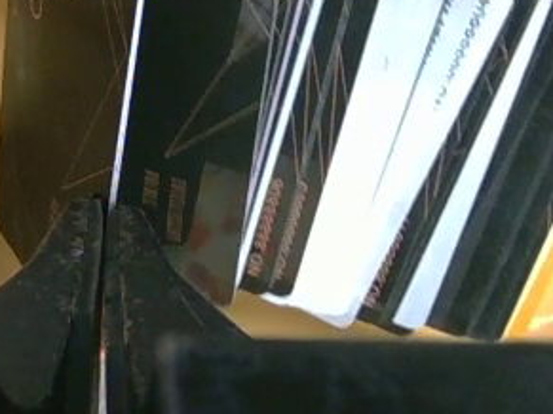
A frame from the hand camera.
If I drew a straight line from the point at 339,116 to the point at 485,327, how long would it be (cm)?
roughly 6.5cm
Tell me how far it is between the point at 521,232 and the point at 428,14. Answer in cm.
roughly 5.5cm
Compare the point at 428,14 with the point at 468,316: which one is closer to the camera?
the point at 428,14
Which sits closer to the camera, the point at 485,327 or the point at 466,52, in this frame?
the point at 466,52
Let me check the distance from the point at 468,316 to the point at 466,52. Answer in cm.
roughly 6.4cm
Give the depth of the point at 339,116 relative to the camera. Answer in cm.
roughly 17.3cm
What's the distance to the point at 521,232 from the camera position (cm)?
roughly 19.2cm
